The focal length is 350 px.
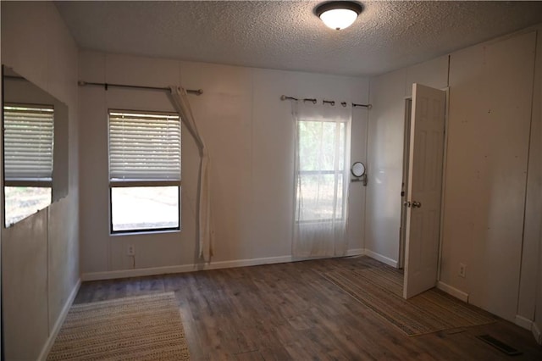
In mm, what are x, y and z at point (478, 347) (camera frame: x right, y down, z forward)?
(1554, 1250, 2594)

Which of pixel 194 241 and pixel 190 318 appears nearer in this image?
pixel 190 318

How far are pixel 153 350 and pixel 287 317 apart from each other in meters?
1.13

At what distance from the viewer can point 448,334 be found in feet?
9.14

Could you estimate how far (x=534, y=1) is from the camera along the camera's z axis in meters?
2.44

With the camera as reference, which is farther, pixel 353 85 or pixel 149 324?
pixel 353 85

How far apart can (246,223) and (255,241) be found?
27 centimetres

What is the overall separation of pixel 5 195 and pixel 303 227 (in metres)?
3.46

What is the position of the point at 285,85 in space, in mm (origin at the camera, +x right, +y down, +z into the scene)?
(191, -1230, 4480)

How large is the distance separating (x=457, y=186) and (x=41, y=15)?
3.80 m

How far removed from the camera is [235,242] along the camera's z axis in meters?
4.39

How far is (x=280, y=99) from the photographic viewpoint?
4.46 metres

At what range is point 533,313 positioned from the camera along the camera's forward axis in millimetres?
2830

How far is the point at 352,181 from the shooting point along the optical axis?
4.89 meters

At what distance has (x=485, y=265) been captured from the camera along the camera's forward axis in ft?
10.6

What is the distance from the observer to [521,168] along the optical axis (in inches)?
116

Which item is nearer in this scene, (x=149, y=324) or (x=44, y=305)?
(x=44, y=305)

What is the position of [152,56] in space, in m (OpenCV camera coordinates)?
(-1.33, -1.38, 3.87)

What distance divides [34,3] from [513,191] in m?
3.83

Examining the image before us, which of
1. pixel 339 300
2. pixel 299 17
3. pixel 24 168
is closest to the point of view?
pixel 24 168

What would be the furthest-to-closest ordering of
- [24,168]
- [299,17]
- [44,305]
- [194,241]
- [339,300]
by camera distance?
1. [194,241]
2. [339,300]
3. [299,17]
4. [44,305]
5. [24,168]

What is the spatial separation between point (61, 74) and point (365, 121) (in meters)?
3.69

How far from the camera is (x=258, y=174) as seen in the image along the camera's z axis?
443cm
